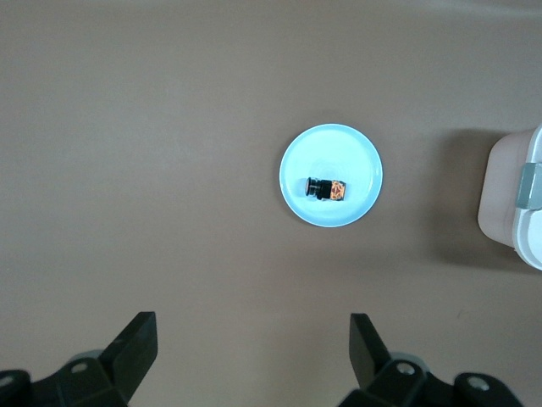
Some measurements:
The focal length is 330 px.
The direct distance between the surface at <270, 271> and the surface at <458, 304> works out to 37.2 centimeters.
Seen from the camera, the surface at <458, 304> lies at a depth of 63.4 centimeters.
The range from the camera to the surface at <270, 271> is 63.0 centimeters.
The 3D distance between the surface at <273, 180> and the surface at <489, 199> comes to 38.2 centimeters.
